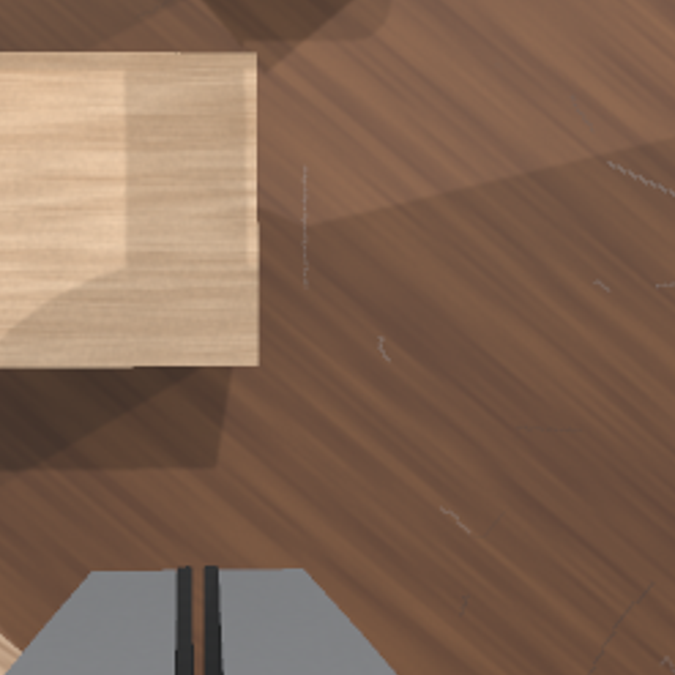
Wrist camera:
Question: Find the distance between the block at (99, 209) and pixel (564, 392).
Answer: 89 mm

Question: Pixel (397, 627) — depth?
Answer: 207 mm

Question: please estimate depth for the block at (99, 209)
Answer: 157 mm

Question: Which of these is closer to the viewer: pixel (564, 392) or pixel (127, 326)?
Answer: Pixel (127, 326)

Question: depth from camera for pixel (414, 599)
Answer: 208 mm

